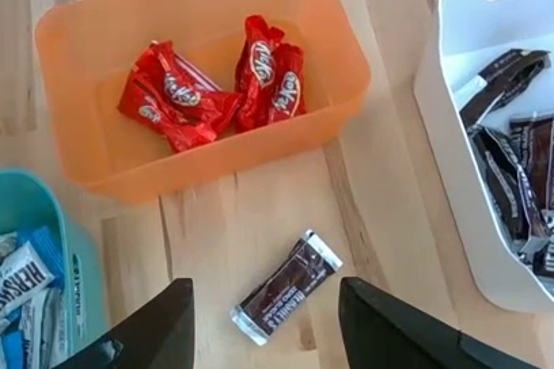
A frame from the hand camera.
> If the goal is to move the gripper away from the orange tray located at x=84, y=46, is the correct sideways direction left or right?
Right.
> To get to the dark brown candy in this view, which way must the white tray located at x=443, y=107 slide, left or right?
Left.
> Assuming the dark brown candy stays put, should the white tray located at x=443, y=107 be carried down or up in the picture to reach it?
Down.
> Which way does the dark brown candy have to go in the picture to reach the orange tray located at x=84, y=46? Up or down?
Up.
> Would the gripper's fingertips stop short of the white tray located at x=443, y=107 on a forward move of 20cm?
No.
